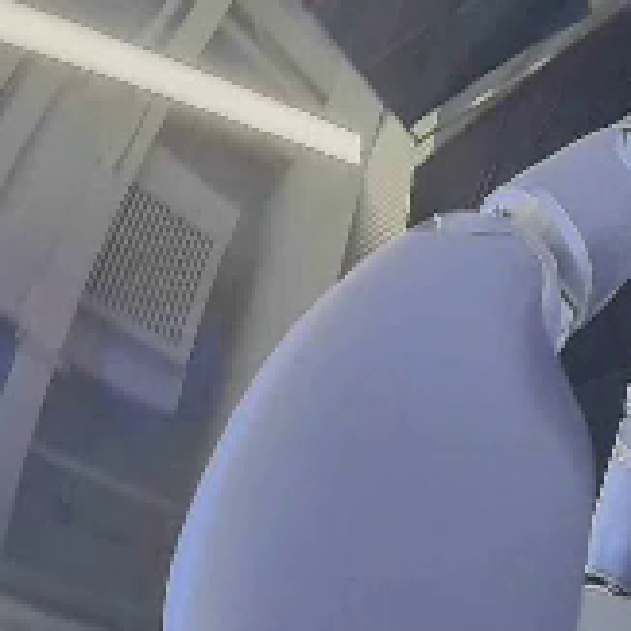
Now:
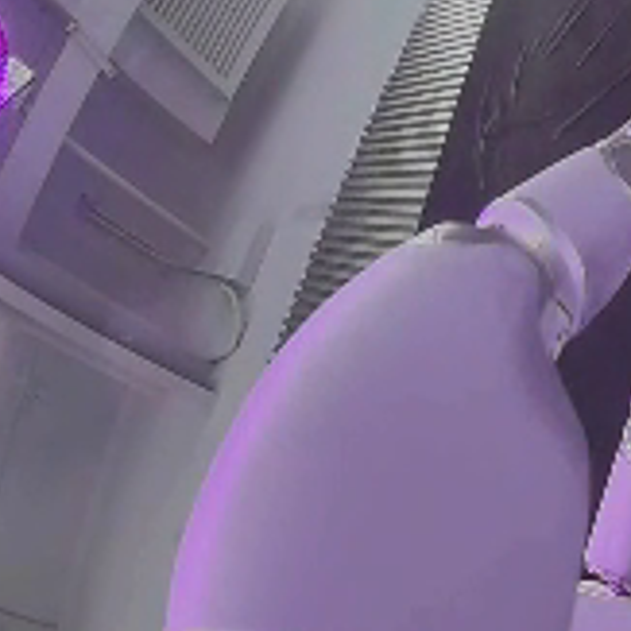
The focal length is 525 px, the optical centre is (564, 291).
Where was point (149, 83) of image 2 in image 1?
[102, 370]
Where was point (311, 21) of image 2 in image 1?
[248, 272]
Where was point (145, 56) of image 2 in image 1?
[94, 345]
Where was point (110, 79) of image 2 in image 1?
[65, 376]
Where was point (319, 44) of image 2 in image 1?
[260, 292]
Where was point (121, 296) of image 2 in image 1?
[115, 586]
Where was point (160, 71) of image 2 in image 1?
[113, 356]
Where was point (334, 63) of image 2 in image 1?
[278, 306]
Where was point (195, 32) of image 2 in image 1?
[140, 311]
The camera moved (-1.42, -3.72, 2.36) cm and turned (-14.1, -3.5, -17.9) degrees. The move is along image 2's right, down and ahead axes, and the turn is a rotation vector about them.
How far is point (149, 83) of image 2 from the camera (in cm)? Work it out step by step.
In image 1: (102, 370)
Lens distortion: too large to triangulate
Depth by eye: about 132.1 cm
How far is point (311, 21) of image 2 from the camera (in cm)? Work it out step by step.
In image 1: (248, 272)
Lens distortion: too large to triangulate
Depth by eye: about 178.7 cm
